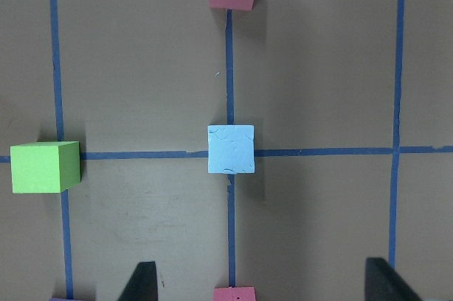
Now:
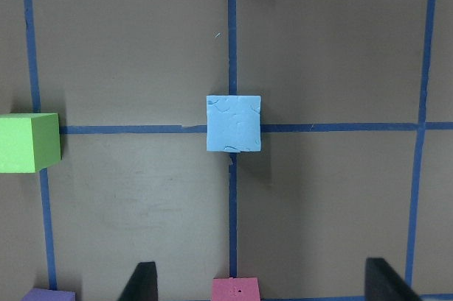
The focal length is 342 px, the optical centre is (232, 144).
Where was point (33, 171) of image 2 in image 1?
[59, 191]
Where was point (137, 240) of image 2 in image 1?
[146, 253]
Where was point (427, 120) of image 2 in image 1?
[401, 145]
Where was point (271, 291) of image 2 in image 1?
[267, 299]
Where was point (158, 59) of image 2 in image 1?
[166, 94]
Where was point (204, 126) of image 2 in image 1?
[206, 151]
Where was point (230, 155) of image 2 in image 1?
[228, 177]
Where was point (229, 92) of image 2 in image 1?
[228, 122]
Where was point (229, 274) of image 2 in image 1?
[229, 284]
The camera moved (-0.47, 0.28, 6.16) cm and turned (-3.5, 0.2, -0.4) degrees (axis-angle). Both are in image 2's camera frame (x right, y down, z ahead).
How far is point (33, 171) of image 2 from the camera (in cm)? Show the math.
In image 1: (59, 191)
Lens distortion: small
Corrected for the turn = (59, 191) rotated by (3.5, -0.2, 0.4) degrees = (58, 169)
Parallax in x = 58 - 33 = 25 px
Pixels from centre = 58 - 232 = -174 px
Depth = (focal length × move right - pixels from centre × move ahead) / parallax = (342 × (-0.47) - (-174) × 6.16) / 25 = (-160.74 - (-1071.84)) / 25 = 911.1 / 25 = 36.4 cm
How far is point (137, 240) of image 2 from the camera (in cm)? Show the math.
In image 1: (146, 253)
Lens distortion: small
Corrected for the turn = (146, 253) rotated by (3.5, -0.2, 0.4) degrees = (146, 230)
Parallax in y = 230 - 240 = -10 px
Pixels from centre = 230 - 144 = 86 px
Depth = (focal length × move down - pixels from centre × move ahead) / parallax = (342 × 0.28 - 86 × 6.16) / (-10) = (95.76 - 529.76) / (-10) = -434 / (-10) = 43.4 cm
